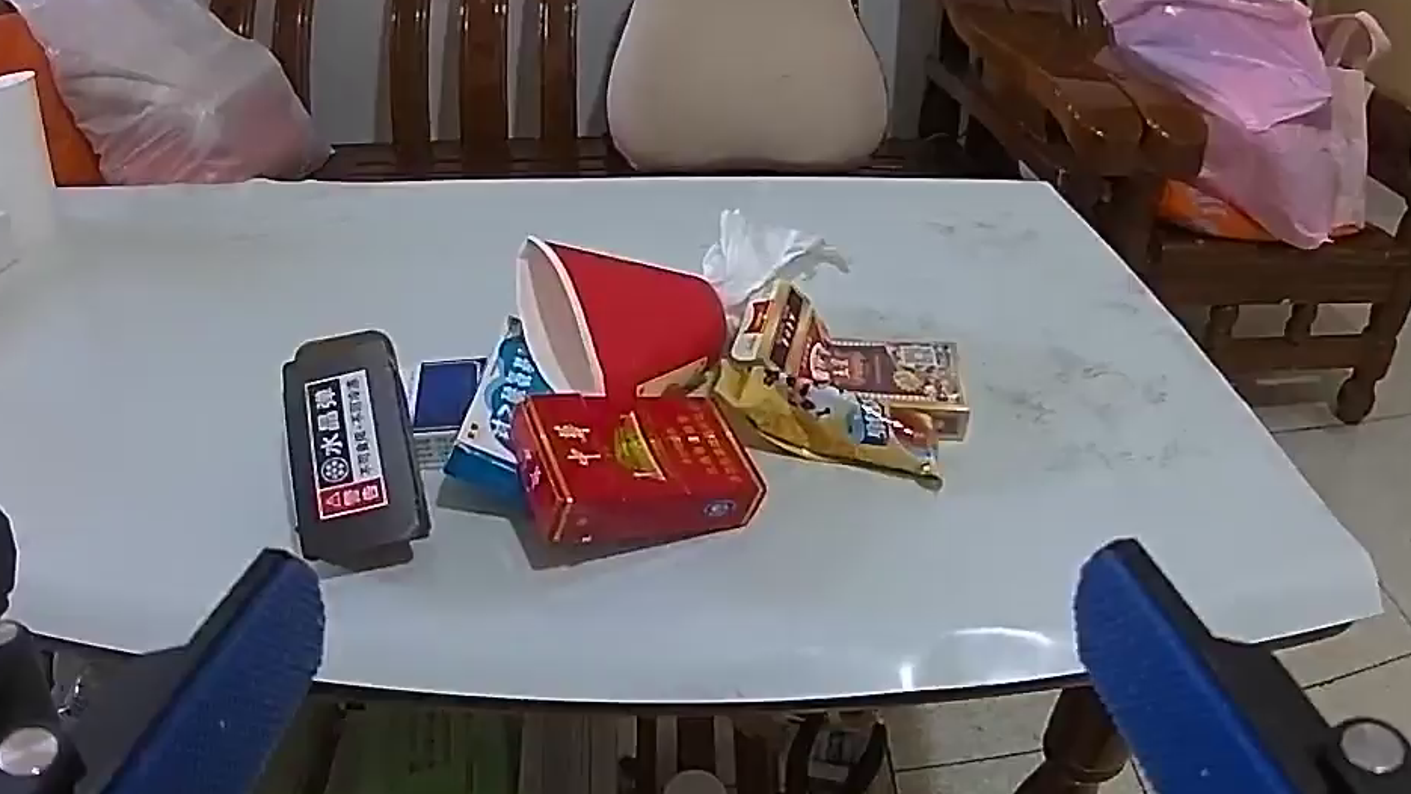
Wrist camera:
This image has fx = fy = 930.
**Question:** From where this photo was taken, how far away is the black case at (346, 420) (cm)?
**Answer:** 35

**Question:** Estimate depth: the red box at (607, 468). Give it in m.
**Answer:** 0.33

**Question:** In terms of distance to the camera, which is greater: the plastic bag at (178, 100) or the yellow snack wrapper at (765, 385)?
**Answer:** plastic bag

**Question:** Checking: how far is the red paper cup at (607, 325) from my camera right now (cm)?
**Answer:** 39

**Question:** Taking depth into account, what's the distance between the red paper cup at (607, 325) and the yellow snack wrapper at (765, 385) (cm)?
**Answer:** 7

